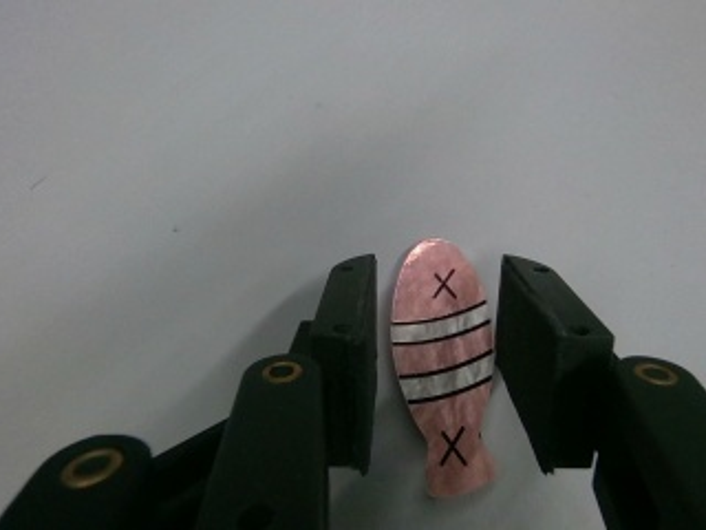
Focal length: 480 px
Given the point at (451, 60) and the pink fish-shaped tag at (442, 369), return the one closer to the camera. The pink fish-shaped tag at (442, 369).
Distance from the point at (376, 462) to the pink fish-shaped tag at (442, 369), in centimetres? About 3.1 cm.
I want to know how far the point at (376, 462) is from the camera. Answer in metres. About 0.108 m.
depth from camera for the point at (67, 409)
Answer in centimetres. About 11.5 cm.
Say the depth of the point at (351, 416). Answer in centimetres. About 7.5 cm.
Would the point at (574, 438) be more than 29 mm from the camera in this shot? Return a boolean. True
